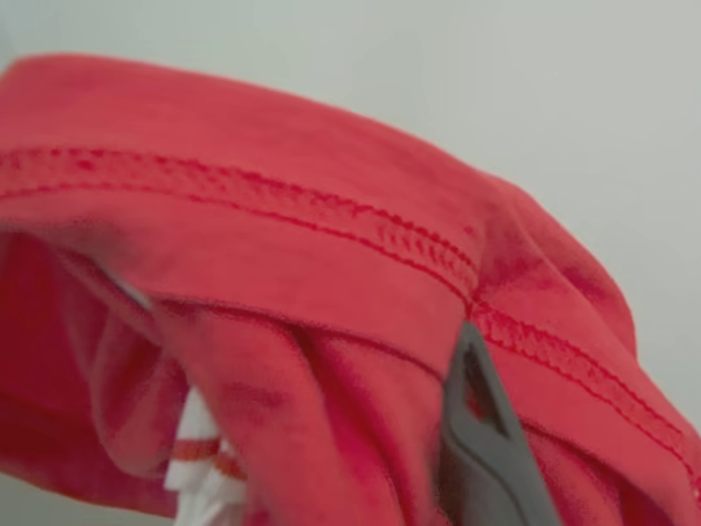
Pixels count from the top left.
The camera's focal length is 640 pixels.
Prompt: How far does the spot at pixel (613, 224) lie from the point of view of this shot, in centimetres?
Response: 53.9 cm.

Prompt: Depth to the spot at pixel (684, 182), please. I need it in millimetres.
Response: The camera is 495 mm from the spot at pixel (684, 182).

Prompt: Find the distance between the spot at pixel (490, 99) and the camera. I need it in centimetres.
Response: The camera is 56.3 cm from the spot at pixel (490, 99).

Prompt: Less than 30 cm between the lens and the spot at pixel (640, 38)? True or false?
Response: false

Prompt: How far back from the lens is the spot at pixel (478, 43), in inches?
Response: Estimated at 21.8 in.

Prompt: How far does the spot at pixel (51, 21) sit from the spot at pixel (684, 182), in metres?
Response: About 0.755 m.

